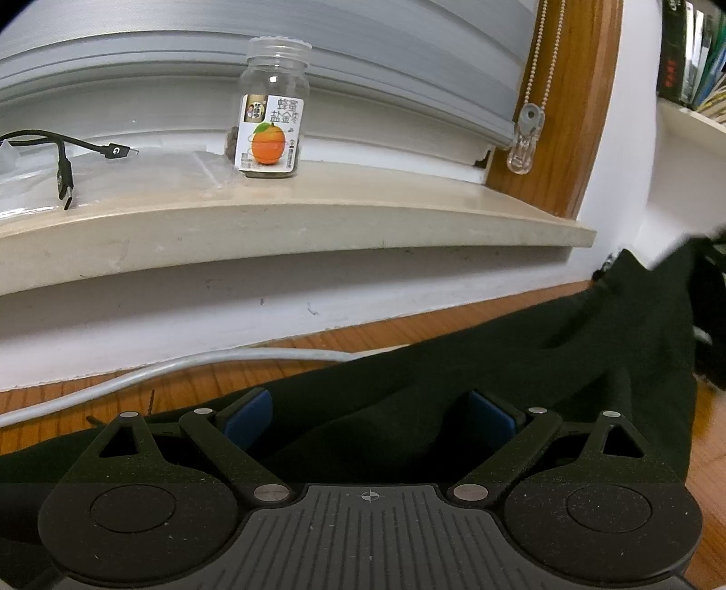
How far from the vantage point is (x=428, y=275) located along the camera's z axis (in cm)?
29.4

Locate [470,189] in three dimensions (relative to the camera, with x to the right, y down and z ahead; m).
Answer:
(0.103, -0.125, 0.328)

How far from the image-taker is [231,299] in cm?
19.8

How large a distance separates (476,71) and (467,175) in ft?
0.451

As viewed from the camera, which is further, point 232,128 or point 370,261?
point 370,261

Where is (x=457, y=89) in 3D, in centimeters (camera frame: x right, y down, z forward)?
(8.4, -21.6, 27.4)

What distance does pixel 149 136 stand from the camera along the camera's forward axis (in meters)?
0.179

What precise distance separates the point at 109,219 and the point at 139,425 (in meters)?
0.080

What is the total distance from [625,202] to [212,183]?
74.8 cm

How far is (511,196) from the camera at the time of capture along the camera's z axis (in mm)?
379

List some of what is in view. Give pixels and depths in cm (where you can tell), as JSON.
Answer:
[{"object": "dark garment", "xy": [454, 400]}, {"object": "windowsill", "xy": [318, 213], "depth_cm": 15.7}, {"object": "wooden counter", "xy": [191, 386], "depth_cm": 17.9}, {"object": "labelled jar", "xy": [272, 109], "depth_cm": 15.7}]

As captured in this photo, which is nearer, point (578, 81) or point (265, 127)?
point (265, 127)

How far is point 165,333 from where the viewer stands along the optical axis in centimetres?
18.0

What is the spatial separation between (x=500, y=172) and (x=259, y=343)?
35.0 cm

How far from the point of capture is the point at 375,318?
0.919 feet

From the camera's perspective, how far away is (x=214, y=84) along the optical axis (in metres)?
0.182

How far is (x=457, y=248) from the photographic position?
0.298 metres

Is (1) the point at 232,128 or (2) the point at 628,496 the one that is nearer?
(2) the point at 628,496
